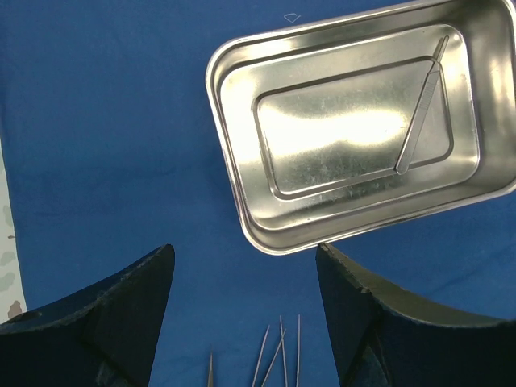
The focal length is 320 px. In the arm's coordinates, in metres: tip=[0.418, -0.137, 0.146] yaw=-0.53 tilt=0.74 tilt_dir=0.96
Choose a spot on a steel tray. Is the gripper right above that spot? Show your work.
Steel tray: at (364, 121)
Spot straight below the gripper: (241, 217)
Gap right in the image: about 0.108 m
Gap up in the image: about 0.076 m
Image right, in the arm's axes = (cos(yaw), sin(yaw)) = (cos(-0.53), sin(-0.53)) = (0.863, -0.506)
Image up, in the arm's axes = (-sin(yaw), cos(yaw)) = (0.506, 0.863)
Move = gap right * image right + gap up * image up = 0.108 * (0.863, -0.506) + 0.076 * (0.506, 0.863) = (0.132, 0.011) m
Target = tip + move = (0.418, -0.137) + (0.132, 0.011) = (0.550, -0.126) m
Length of the move = sqrt(0.132^2 + 0.011^2) = 0.132 m
Lined up (within 0.02 m)? 0.132 >= 0.02, so no
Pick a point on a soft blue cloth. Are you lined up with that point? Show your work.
Soft blue cloth: at (115, 167)
Spot straight below the gripper: (241, 217)
Gap right in the image: about -0.104 m
Gap up in the image: about 0.035 m
Image right, in the arm's axes = (cos(yaw), sin(yaw)) = (cos(-0.53), sin(-0.53)) = (0.863, -0.506)
Image up, in the arm's axes = (-sin(yaw), cos(yaw)) = (0.506, 0.863)
Move = gap right * image right + gap up * image up = -0.104 * (0.863, -0.506) + 0.035 * (0.506, 0.863) = (-0.072, 0.083) m
Target = tip + move = (0.418, -0.137) + (-0.072, 0.083) = (0.346, -0.054) m
Length of the move = sqrt((-0.072)^2 + 0.083^2) = 0.110 m
Lined up (within 0.02 m)? 0.110 >= 0.02, so no
